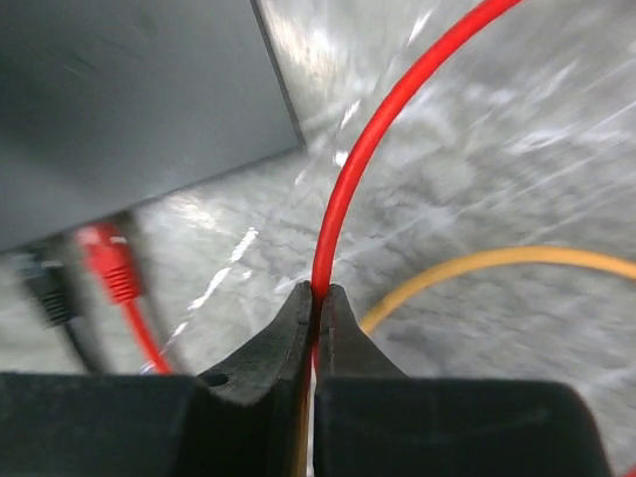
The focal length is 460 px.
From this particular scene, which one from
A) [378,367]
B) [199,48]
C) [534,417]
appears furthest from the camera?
[199,48]

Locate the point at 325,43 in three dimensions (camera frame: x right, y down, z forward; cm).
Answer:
(0.3, -7.3, 17.2)

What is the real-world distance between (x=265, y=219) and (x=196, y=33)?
72 mm

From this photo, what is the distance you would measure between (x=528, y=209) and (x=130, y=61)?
156 mm

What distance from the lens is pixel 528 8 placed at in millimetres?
167

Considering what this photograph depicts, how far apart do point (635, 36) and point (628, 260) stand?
0.286 feet

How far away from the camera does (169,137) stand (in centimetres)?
15.7

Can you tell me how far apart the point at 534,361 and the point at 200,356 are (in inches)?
5.70

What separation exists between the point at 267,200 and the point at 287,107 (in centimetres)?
4.4

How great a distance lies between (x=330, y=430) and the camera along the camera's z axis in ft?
0.102

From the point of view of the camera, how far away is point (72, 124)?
0.514 ft

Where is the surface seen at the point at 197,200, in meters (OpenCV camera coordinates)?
(-0.048, -0.015, 0.187)

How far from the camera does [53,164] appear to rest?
160 mm

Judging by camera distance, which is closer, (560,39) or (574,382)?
(560,39)

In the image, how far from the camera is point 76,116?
156 mm

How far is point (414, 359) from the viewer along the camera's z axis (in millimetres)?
198

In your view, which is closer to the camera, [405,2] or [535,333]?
[405,2]

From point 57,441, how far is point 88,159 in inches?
5.78

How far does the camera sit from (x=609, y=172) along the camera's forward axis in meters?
0.178

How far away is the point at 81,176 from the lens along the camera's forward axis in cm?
16.0

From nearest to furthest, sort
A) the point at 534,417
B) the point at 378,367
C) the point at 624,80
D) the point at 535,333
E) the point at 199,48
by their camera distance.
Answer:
the point at 534,417 → the point at 378,367 → the point at 199,48 → the point at 624,80 → the point at 535,333

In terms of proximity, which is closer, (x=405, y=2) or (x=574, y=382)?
(x=405, y=2)

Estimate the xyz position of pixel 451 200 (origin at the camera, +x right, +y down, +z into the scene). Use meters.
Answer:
(0.054, -0.015, 0.183)
